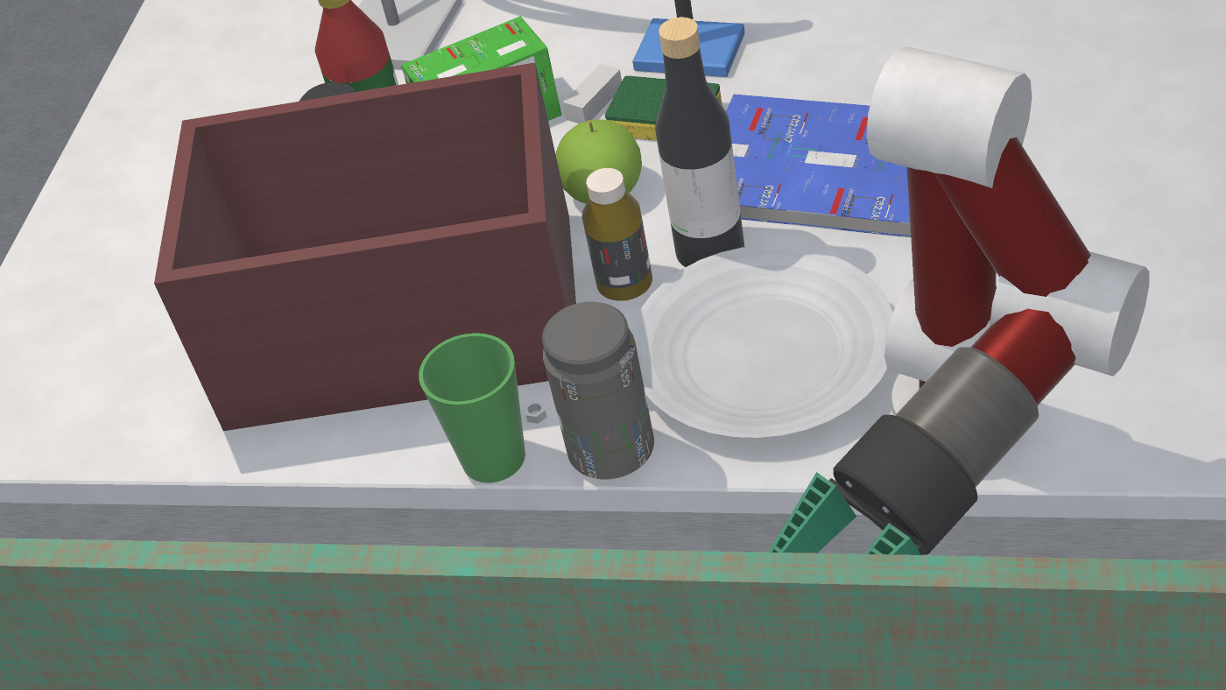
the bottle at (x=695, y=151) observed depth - 1.36 m.
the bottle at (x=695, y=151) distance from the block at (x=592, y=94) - 0.28 m.
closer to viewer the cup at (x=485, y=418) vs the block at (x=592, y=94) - The cup.
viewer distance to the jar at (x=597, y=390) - 1.24 m.
